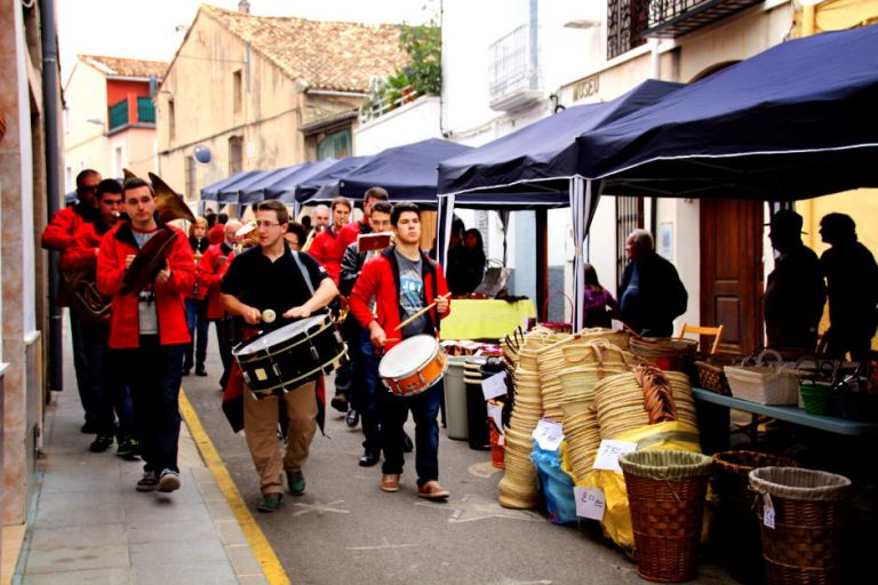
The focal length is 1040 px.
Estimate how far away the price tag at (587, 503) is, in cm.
599.6
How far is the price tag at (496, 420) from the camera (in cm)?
784.8
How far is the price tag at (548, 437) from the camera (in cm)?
654.9
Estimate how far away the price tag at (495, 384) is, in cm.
775.4
